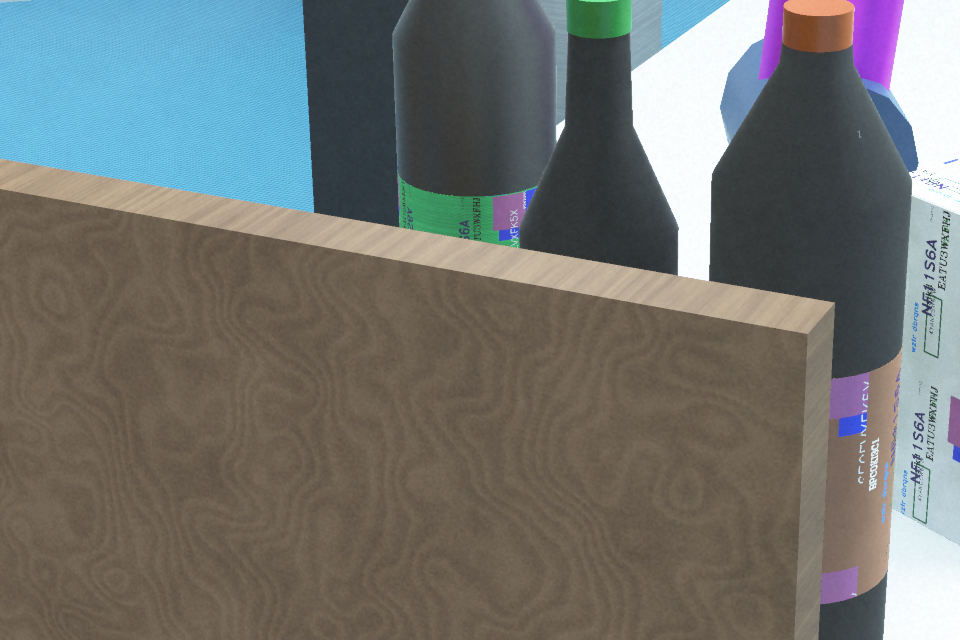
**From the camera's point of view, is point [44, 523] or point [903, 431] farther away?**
Point [903, 431]

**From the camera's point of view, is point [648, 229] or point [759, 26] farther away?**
Point [759, 26]

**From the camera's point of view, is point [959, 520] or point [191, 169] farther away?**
Point [191, 169]

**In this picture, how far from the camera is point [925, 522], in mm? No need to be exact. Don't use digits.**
One thousand one hundred fifty-nine millimetres

